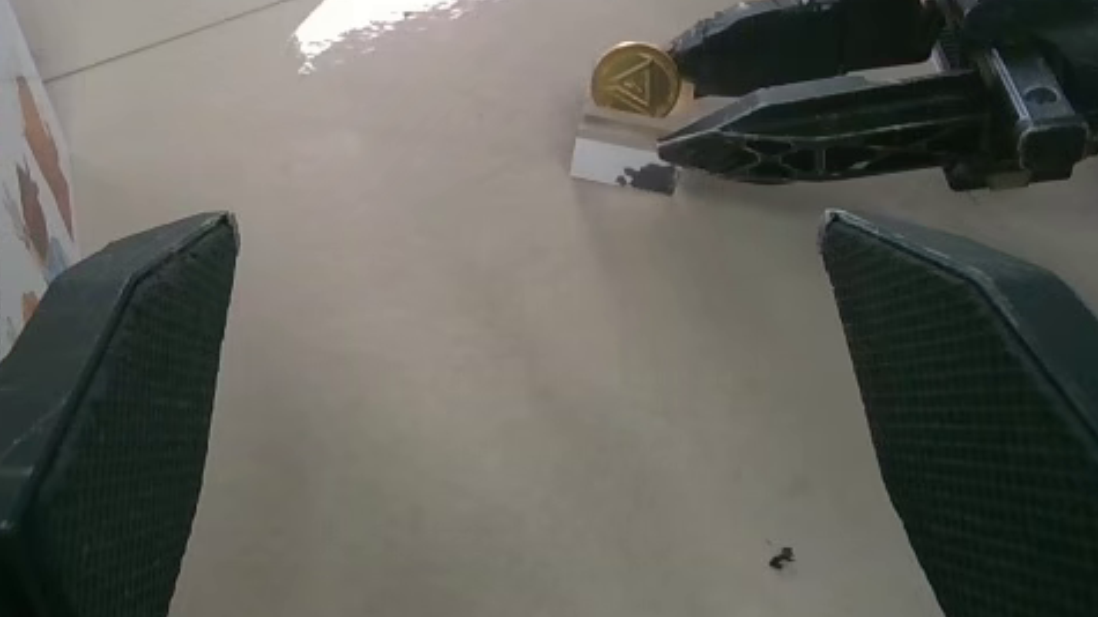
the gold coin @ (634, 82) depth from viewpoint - 10.5 inches
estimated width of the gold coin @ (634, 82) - 1.0 inches
